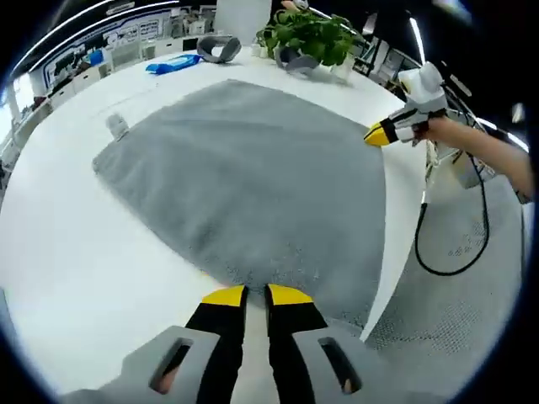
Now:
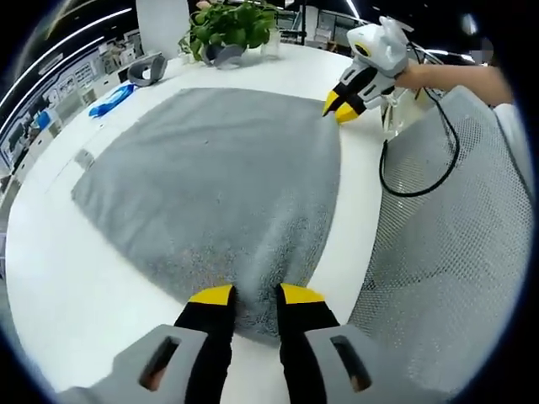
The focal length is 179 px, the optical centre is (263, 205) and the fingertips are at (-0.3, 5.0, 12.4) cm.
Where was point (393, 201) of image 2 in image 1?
[418, 265]
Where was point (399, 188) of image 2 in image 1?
[425, 260]
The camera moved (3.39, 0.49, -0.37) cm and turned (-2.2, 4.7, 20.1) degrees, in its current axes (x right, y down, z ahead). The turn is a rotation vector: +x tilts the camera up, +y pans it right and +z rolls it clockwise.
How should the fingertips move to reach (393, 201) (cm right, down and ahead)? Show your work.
Same point in image 1: (418, 265)
Lens distortion: too large to triangulate
Depth ≈ 15.9 cm
Right of the camera ≈ 14.3 cm
Down from the camera ≈ -0.4 cm
Offset = (right, down, depth) - fingertips = (14.3, -0.4, 15.9) - (-0.3, 5.0, 12.4) = (14.6, -5.4, 3.5) cm
Between the fingers? no
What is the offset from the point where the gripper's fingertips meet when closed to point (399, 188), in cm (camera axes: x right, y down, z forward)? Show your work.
Same point in image 1: (425, 260)
Lens distortion: too large to triangulate
Depth ≈ 16.1 cm
Right of the camera ≈ 15.6 cm
Down from the camera ≈ -1.9 cm
Offset = (right, down, depth) - fingertips = (15.6, -1.9, 16.1) - (-0.3, 5.0, 12.4) = (15.9, -6.9, 3.7) cm
Between the fingers? no
